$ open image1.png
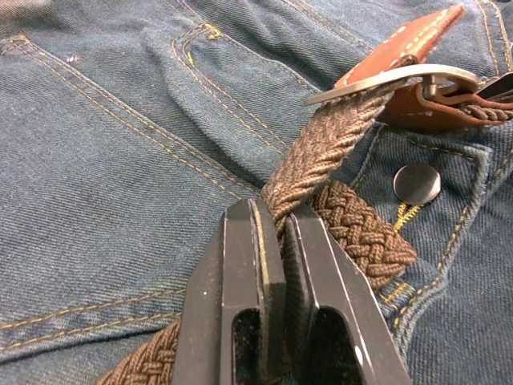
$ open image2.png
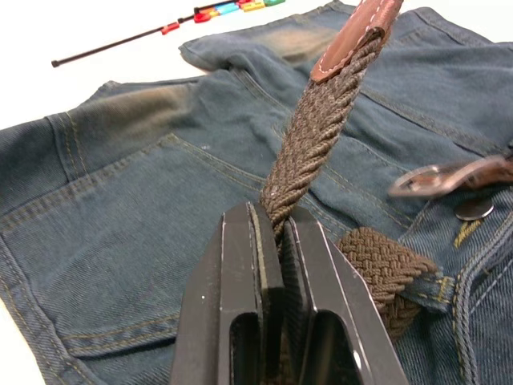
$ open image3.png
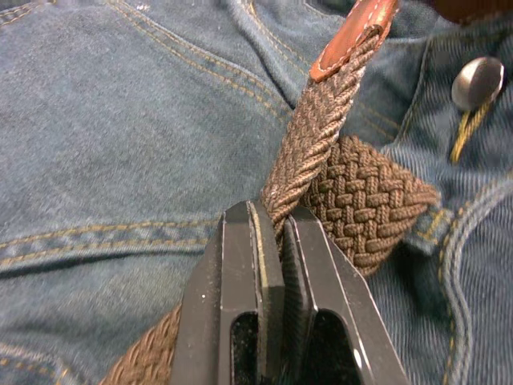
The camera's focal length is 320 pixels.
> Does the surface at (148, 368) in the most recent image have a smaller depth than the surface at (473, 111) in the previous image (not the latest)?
yep
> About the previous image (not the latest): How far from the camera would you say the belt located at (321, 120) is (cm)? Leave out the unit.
9.1
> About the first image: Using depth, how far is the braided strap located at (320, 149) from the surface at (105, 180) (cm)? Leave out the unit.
8.2
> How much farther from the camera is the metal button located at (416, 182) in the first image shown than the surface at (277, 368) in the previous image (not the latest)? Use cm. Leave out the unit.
4.2
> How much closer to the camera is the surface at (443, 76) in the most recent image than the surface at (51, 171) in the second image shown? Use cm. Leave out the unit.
11.9
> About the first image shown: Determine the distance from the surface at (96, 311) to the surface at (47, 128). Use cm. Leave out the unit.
9.0
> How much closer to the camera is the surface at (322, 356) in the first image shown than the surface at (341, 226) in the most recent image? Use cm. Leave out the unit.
2.3
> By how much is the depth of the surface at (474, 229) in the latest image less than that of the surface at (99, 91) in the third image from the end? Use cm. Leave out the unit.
6.6
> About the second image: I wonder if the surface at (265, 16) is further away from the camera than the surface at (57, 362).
yep
